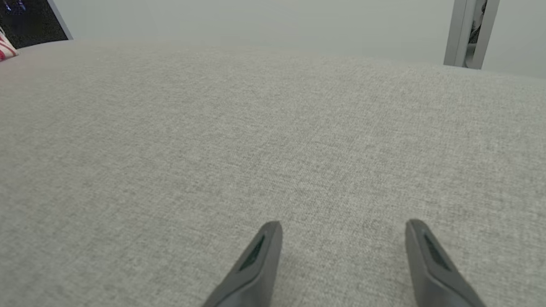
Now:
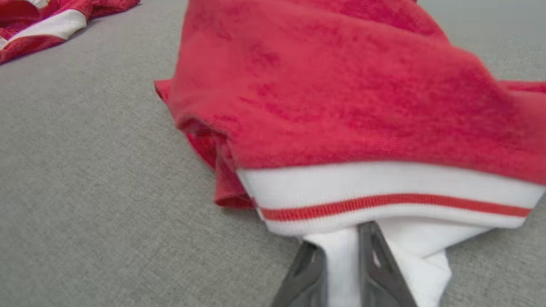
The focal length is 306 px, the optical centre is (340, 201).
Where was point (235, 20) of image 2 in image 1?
out of view
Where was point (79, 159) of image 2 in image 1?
out of view
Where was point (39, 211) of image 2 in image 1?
out of view
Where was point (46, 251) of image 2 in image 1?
out of view
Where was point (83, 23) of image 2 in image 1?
out of view
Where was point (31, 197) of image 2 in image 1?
out of view
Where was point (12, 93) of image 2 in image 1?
out of view
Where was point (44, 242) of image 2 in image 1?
out of view
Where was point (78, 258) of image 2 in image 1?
out of view
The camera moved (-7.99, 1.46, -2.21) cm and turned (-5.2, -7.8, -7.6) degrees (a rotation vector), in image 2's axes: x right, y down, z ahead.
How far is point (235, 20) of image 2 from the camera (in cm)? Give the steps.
Match in image 1: out of view, so can't triangulate
Depth by eye ≈ 10.0 cm
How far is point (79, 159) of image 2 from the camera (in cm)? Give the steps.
Match in image 1: out of view, so can't triangulate
Depth by eye ≈ 17.1 cm
